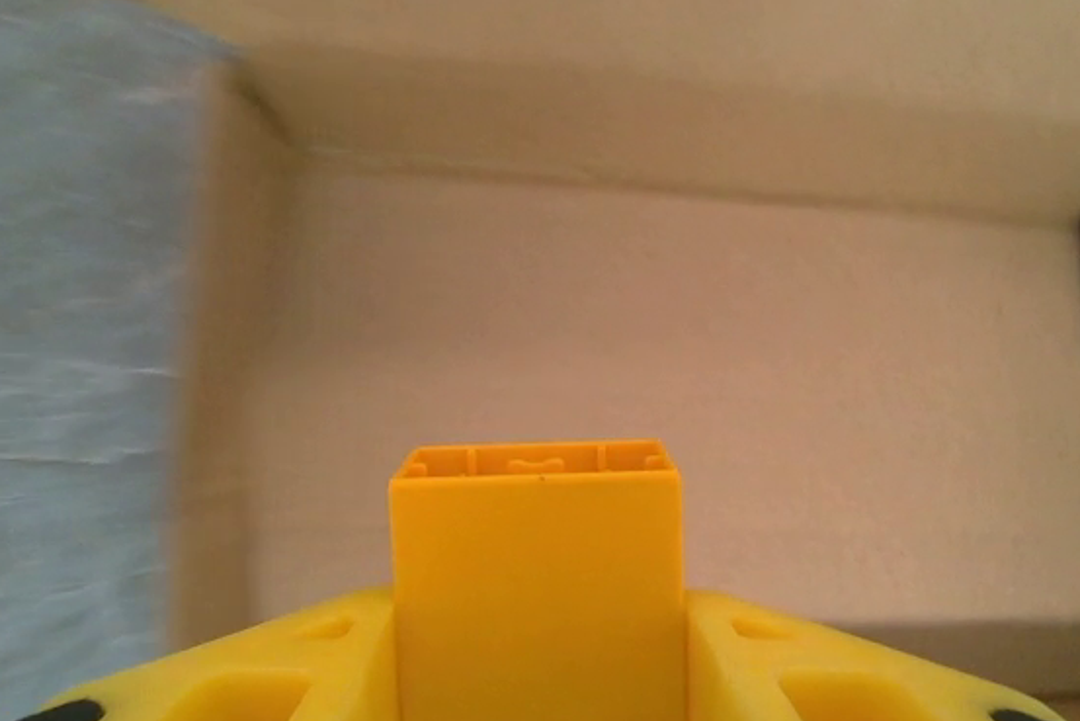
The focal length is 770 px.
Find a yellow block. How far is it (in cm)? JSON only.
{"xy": [538, 583], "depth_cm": 8.3}
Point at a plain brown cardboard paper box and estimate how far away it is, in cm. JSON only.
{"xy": [717, 163], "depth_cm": 22.2}
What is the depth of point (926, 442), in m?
0.240
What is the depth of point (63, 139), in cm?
21.4
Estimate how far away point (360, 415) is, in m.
0.215
